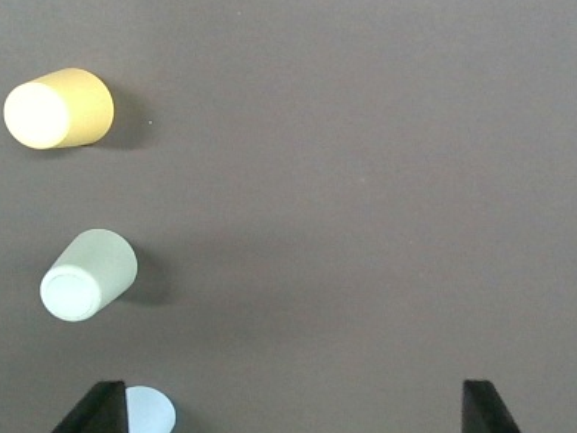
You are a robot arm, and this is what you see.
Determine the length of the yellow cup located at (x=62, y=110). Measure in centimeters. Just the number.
10.2
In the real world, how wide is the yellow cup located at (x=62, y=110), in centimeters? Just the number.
6.8
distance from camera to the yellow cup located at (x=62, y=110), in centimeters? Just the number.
48.8
